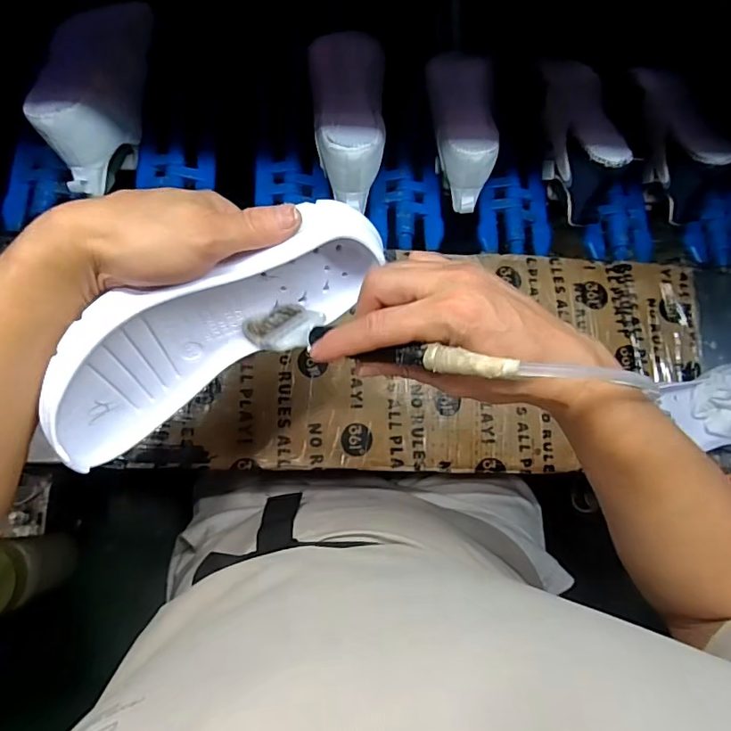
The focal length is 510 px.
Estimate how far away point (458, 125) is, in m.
0.575
